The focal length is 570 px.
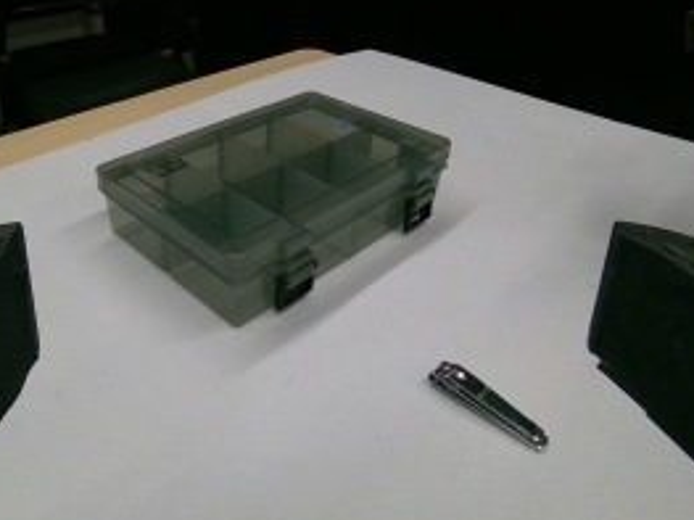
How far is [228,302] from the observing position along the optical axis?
0.30 m

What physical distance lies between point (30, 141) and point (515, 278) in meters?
0.43

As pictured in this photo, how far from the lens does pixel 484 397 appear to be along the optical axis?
10.95 inches

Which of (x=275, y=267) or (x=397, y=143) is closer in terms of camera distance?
(x=275, y=267)

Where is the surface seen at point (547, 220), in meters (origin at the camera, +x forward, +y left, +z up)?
(0.427, -0.141, 0.029)

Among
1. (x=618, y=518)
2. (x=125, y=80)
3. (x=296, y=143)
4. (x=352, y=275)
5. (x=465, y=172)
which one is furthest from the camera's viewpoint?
(x=125, y=80)

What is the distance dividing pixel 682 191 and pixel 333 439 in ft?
1.24

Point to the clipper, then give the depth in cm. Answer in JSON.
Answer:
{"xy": [489, 405], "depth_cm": 27.6}

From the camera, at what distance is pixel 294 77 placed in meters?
0.61

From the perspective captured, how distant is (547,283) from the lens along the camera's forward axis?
1.202 ft

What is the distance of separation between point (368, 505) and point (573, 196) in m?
0.32

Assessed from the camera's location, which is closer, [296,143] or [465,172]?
[296,143]

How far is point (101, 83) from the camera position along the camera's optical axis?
44.51 inches

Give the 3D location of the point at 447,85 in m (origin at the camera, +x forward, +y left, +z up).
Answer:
(0.635, -0.107, 0.190)

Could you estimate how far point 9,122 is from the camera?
1079 millimetres

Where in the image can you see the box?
(278,199)

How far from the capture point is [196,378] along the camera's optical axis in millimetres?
274

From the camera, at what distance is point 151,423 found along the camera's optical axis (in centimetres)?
25.0

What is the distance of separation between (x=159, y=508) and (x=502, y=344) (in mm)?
192
